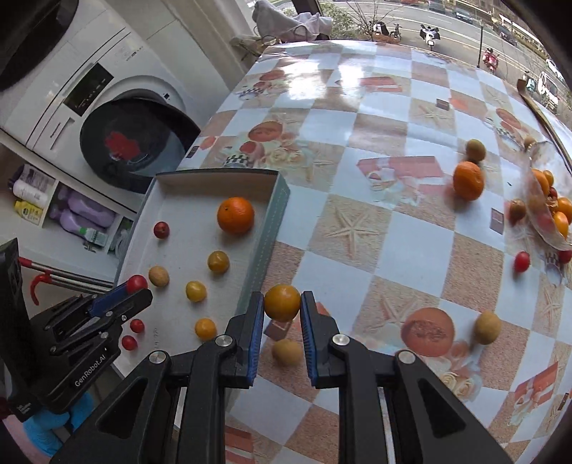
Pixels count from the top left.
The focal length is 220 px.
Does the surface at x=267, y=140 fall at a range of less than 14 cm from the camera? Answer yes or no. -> No
